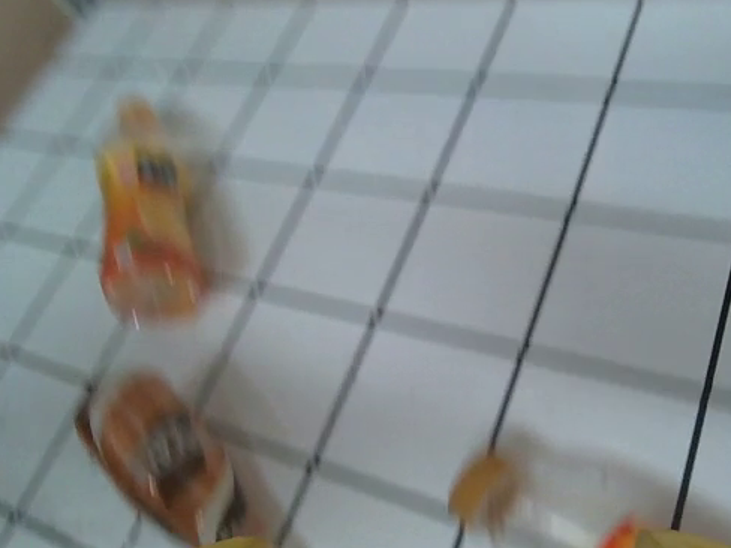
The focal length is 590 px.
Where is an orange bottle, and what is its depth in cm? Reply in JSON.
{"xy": [153, 274], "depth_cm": 38.3}
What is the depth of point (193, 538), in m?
0.309
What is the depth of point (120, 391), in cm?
33.8
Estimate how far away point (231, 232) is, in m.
0.451
